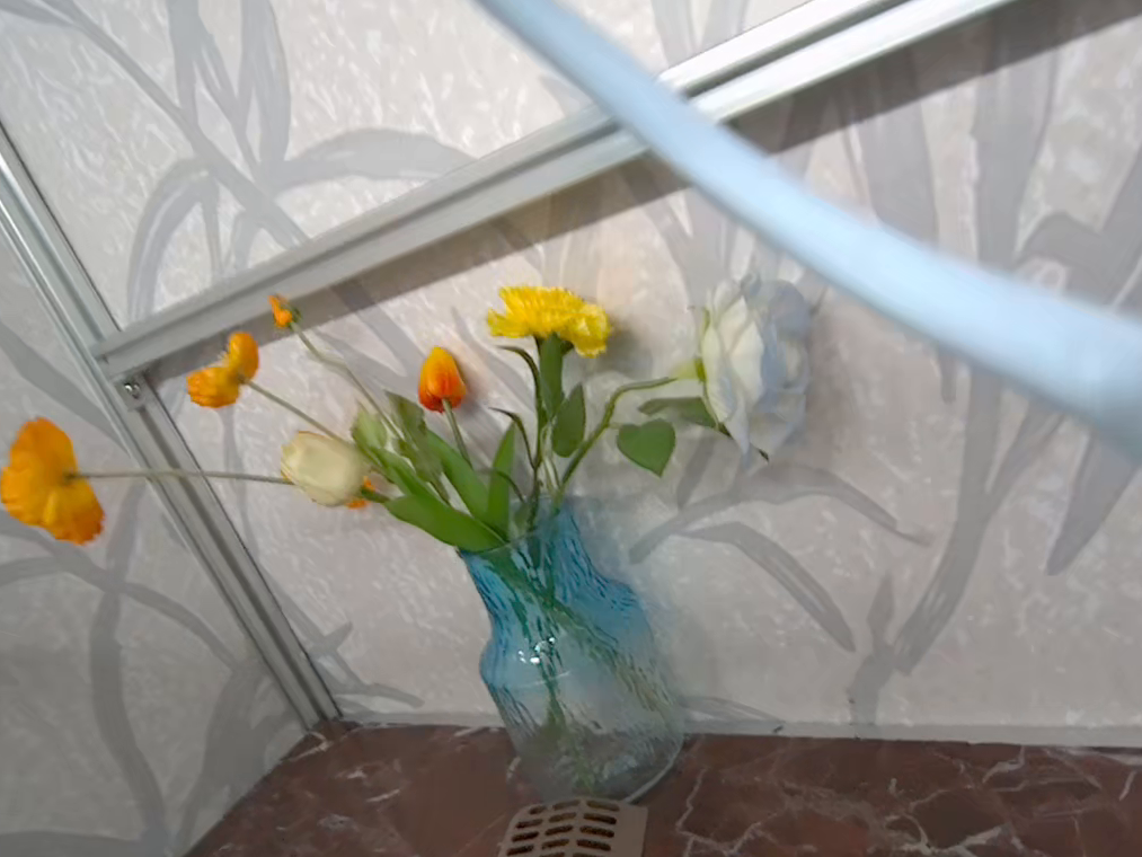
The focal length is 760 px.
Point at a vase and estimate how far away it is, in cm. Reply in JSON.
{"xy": [574, 678], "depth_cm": 51.8}
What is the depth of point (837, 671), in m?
0.544
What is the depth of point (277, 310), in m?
0.535
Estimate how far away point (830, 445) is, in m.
0.474
